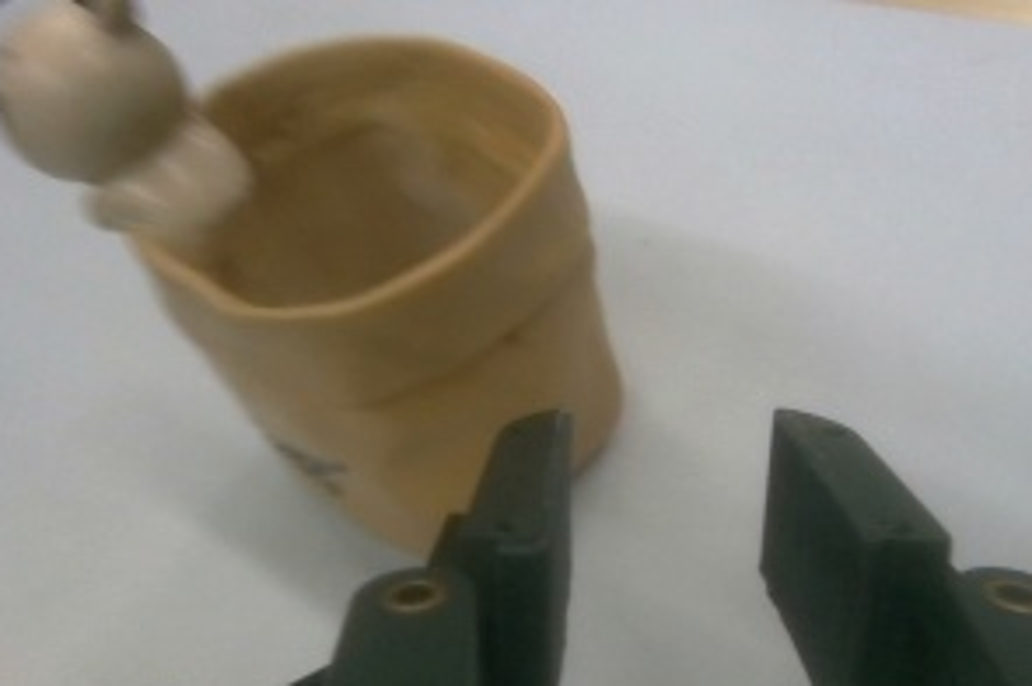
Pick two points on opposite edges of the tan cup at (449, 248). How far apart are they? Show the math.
Actual size ≈ 6.5 cm
Edges: (222, 372), (576, 180)
Apparent size = √((576 - 222)² + (372 - 180)²) = 403 px
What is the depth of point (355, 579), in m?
0.163
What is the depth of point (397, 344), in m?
0.106
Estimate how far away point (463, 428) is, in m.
0.125
